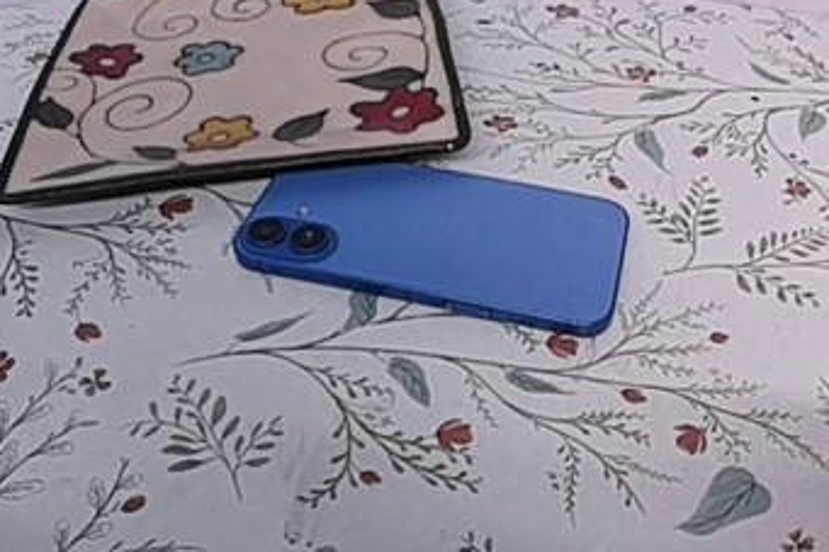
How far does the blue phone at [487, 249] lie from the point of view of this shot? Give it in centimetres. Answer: ~30.1 centimetres
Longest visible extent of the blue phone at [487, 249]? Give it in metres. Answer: ~0.145 metres
